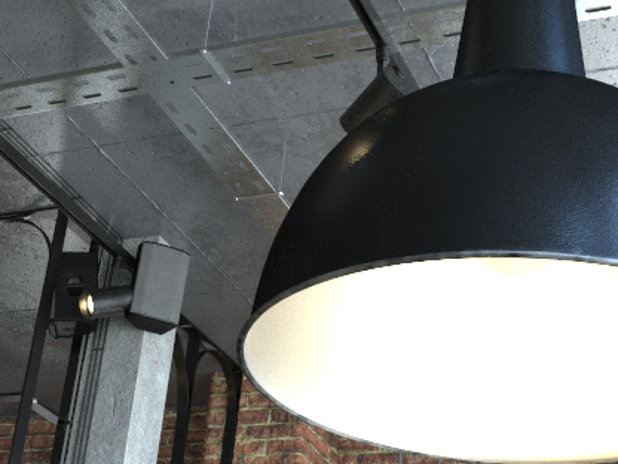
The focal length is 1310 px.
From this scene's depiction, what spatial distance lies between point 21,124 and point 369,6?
131cm

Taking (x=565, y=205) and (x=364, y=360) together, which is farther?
(x=364, y=360)

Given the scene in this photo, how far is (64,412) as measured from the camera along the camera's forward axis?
4.13 metres

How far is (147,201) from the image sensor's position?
411cm

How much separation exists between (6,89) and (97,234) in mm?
739

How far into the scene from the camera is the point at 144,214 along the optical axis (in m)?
4.19

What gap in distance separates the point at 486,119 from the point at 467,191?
0.09 metres

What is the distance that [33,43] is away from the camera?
134 inches

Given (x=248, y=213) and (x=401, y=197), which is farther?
(x=248, y=213)

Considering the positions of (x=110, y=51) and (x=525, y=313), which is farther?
(x=110, y=51)

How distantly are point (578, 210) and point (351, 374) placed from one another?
480 mm

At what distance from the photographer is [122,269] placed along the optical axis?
4.31 meters

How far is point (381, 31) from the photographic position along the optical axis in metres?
2.95

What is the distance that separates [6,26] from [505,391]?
2.20m

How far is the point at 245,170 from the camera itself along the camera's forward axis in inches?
153

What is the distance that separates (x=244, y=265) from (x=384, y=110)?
3247 millimetres

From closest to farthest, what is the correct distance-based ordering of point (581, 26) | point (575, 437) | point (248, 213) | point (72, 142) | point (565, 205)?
point (565, 205)
point (575, 437)
point (581, 26)
point (72, 142)
point (248, 213)

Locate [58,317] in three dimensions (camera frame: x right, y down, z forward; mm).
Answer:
(-793, 271, 4110)

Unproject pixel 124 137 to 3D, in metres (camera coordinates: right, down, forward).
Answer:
(-0.54, -0.27, 3.78)

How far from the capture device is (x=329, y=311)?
4.76ft

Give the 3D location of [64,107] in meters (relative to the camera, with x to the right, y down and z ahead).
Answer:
(-0.64, -0.32, 3.40)

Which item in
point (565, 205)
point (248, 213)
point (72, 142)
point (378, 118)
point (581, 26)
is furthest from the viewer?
point (248, 213)

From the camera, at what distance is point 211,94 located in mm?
3537
